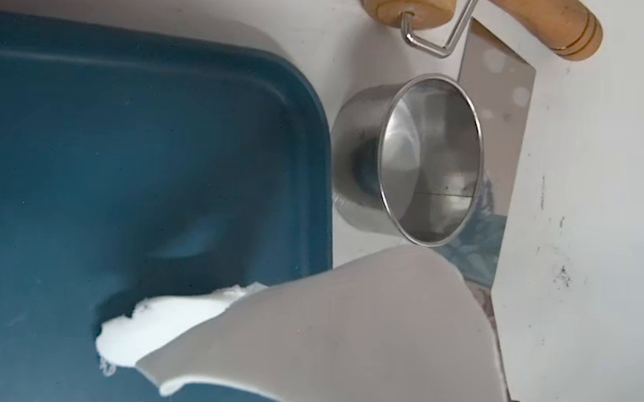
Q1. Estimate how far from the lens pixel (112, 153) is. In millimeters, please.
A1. 167 mm.

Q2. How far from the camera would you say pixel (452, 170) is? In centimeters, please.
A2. 25.7 cm.

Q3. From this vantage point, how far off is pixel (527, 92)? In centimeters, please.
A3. 33.2 cm.

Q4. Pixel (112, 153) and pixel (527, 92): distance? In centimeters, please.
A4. 26.2 cm.

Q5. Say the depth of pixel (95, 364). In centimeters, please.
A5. 16.6 cm.

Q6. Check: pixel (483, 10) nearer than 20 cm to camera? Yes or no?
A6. No.

